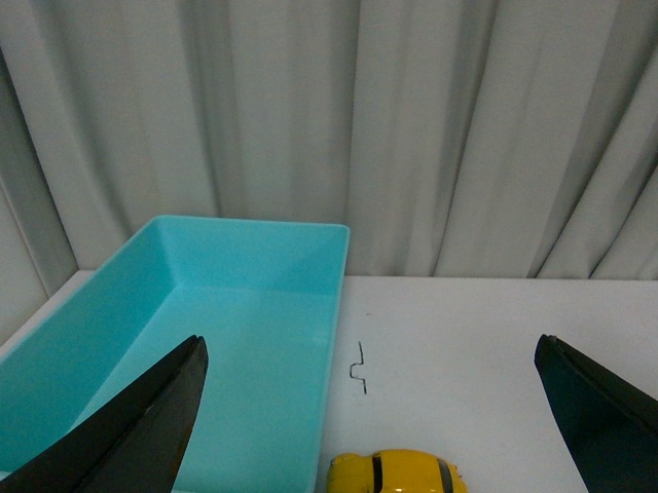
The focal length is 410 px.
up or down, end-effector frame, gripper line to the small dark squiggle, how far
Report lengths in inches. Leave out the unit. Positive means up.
-10.2

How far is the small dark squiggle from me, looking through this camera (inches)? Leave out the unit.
18.0

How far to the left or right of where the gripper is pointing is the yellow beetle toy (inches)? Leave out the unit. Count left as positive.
-1.6

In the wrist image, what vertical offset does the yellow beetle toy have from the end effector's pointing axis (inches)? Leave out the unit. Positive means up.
-8.8

